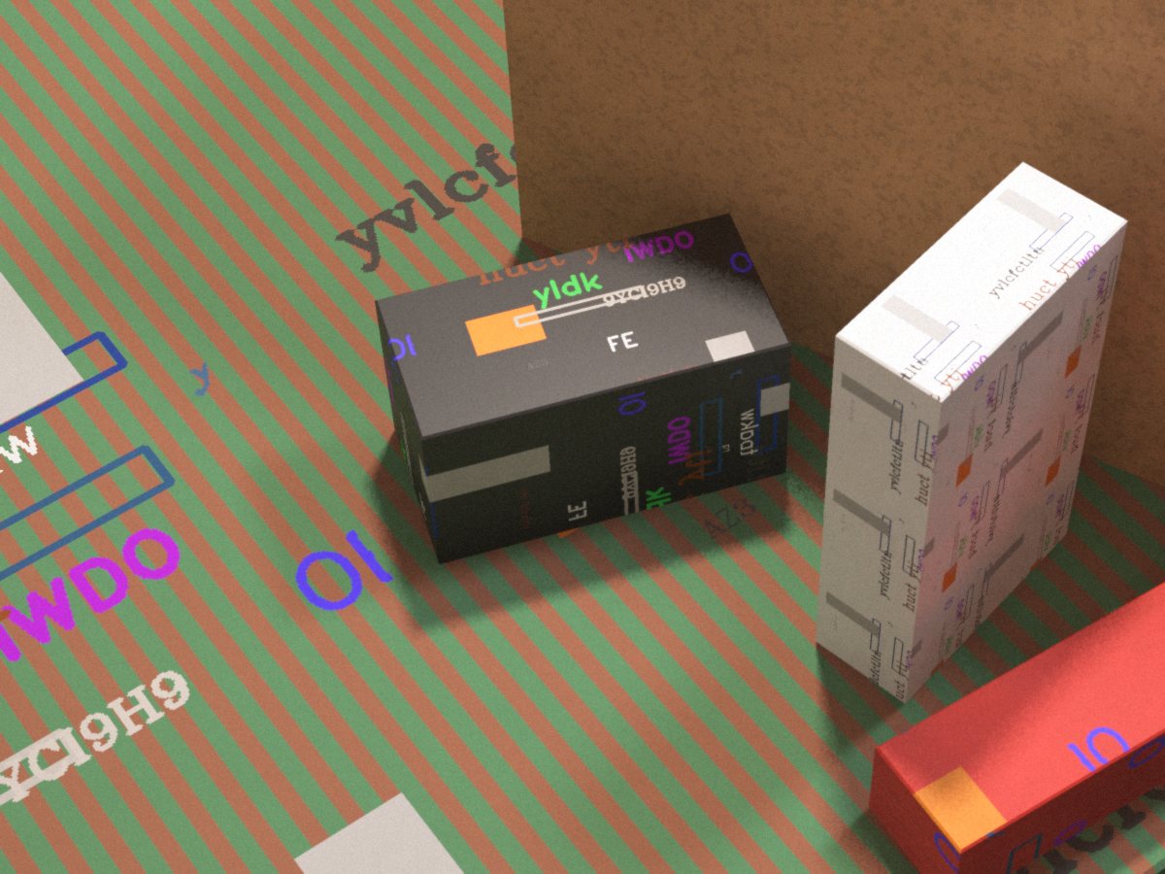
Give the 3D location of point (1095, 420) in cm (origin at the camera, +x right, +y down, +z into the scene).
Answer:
(17.8, -0.6, 85.9)

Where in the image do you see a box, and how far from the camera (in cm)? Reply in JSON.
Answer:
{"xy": [586, 386], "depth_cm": 81.2}

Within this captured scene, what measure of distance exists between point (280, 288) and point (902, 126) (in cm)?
26.1

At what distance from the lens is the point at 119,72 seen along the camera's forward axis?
1.016 meters

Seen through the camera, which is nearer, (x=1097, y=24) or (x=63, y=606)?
(x=1097, y=24)

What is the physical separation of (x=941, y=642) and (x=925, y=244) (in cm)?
13.5

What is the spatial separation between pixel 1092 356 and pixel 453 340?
8.22 inches

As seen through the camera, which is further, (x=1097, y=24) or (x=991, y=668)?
(x=991, y=668)

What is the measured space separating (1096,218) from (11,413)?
0.404 m

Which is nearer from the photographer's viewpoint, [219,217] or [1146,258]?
[1146,258]

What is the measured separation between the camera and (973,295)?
2.344 ft

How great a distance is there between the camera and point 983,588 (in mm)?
814

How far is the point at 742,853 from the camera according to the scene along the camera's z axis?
78.3cm

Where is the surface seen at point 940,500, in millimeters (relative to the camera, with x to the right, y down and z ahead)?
(106, 19, 734)

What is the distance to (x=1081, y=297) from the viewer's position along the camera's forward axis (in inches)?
28.98

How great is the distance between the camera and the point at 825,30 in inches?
31.06

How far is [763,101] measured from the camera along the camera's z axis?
0.827m

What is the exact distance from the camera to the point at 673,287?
83.7cm
